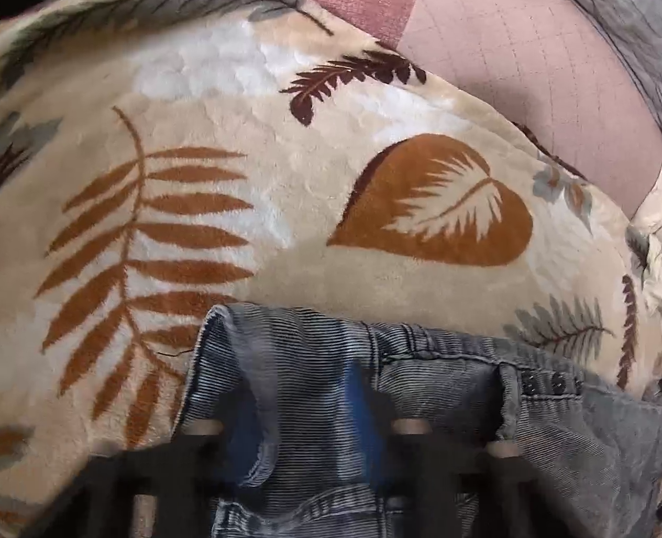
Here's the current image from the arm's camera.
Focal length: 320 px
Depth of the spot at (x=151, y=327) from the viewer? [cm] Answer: 11.7 cm
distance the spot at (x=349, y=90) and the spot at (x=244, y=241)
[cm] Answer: 14.7 cm
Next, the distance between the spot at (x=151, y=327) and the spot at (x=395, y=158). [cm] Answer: 17.1 cm
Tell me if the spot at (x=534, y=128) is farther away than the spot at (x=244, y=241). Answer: Yep
